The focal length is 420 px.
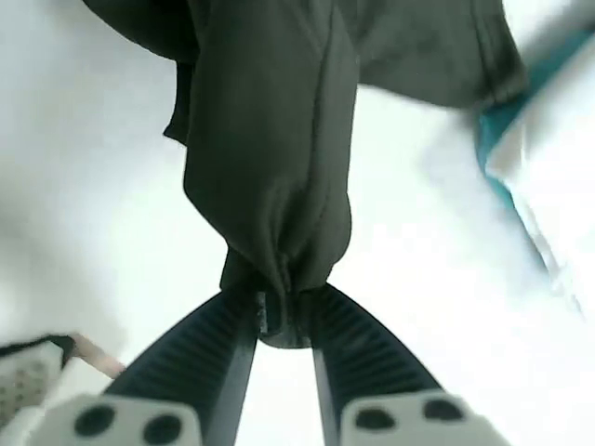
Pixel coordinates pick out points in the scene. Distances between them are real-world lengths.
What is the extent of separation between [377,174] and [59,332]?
216mm

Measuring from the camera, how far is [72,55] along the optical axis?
21.5cm

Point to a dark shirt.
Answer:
[271, 139]

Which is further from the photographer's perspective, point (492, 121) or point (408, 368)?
point (492, 121)

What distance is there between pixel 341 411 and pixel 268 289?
0.051 meters

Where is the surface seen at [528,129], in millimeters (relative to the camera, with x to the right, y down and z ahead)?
(119, -44, 214)

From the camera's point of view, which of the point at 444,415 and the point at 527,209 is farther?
the point at 527,209

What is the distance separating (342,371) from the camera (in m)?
0.090

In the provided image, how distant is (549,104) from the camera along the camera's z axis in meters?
0.214

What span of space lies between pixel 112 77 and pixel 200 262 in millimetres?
113

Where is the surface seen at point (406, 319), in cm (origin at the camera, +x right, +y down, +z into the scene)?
(7.8, 6.9, 28.7)

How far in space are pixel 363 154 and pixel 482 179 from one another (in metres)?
0.080

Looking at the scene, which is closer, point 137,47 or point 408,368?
point 408,368

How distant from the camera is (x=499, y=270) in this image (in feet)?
0.940

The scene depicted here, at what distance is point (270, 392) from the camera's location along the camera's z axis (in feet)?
0.951

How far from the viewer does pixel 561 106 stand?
214mm

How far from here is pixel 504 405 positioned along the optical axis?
32.2cm

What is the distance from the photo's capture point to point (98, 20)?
213mm
